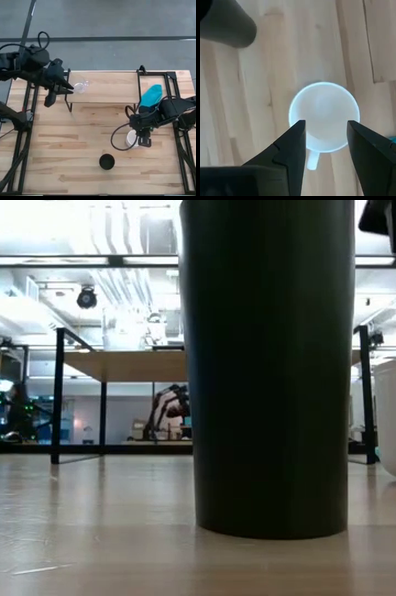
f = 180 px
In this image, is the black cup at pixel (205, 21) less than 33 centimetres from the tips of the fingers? Yes.
